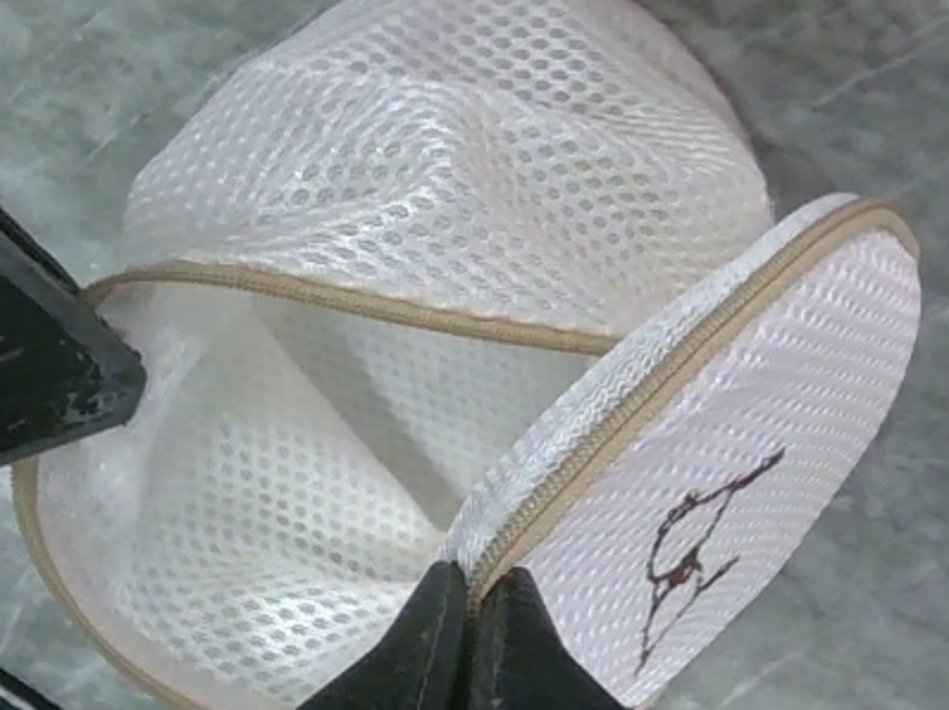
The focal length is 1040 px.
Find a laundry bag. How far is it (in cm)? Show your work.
Location: (444, 122)
Edges: (156, 157), (731, 618)
Size in pixels = sqrt((731 - 156)^2 + (618 - 157)^2) = 737 px
True size: about 14.5 cm
Depth = focal length * true size / size in pixels = 1040 * 14.5 / 737 = 20.5 cm
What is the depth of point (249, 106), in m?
0.206
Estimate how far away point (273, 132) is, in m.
0.200
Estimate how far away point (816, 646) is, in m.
0.329
